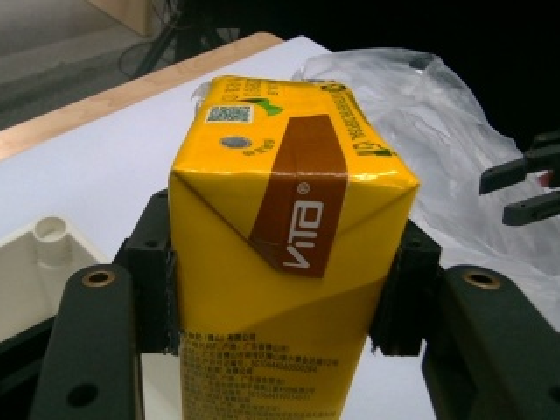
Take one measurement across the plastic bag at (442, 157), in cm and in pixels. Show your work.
Actual span ~ 32.2 cm
Opposite edges: (357, 50), (556, 301)
Span in the image = sqrt((556 - 357)**2 + (301 - 50)**2) = 320 px
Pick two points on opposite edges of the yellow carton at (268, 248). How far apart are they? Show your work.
Actual span ~ 4.2 cm
Opposite edges: (175, 248), (396, 248)
Span in the image = 396 - 175 = 221 px
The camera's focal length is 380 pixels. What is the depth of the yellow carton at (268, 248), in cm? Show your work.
Depth = focal length * actual span / span in the image = 380 * 4.2 / 221 = 7.2 cm
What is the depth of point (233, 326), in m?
0.082
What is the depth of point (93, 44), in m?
1.719
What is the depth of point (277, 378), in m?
0.088
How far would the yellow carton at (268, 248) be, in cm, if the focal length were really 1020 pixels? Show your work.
Depth = focal length * actual span / span in the image = 1020 * 4.2 / 221 = 19.4 cm
